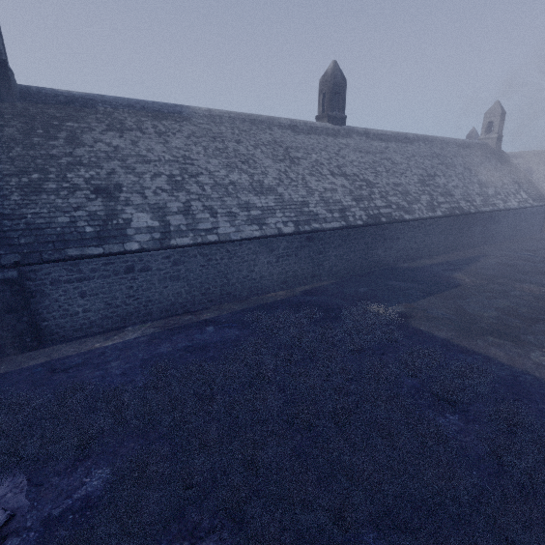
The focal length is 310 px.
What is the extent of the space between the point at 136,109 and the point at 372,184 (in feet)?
46.1

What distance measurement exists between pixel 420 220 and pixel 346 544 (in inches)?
759

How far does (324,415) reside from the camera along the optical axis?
6661mm

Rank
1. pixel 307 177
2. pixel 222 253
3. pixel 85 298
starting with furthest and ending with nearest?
pixel 307 177 → pixel 222 253 → pixel 85 298

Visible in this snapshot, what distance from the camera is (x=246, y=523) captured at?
459 cm

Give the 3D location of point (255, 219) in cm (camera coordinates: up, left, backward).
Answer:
(240, 77, -1413)

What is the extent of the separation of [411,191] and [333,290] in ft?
35.9

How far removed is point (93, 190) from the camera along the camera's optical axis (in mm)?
11773

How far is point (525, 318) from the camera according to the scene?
11972 millimetres

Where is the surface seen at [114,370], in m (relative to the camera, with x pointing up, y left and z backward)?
(-2.82, 4.54, -8.87)

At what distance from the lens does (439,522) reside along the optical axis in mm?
4459

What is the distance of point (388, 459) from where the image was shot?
554cm

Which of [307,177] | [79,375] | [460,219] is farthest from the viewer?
[460,219]

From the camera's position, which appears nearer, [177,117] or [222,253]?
[222,253]

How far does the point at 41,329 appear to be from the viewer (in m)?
10.2

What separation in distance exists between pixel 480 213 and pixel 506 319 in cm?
1497

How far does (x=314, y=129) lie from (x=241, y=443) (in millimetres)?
20600

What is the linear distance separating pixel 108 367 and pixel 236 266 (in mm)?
6363

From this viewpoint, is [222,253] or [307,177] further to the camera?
[307,177]

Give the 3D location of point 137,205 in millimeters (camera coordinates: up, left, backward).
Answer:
(2626, 5265, -12163)

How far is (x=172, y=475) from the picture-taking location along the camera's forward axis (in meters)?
5.51

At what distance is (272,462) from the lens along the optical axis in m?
5.51

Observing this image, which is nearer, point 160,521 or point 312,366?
point 160,521
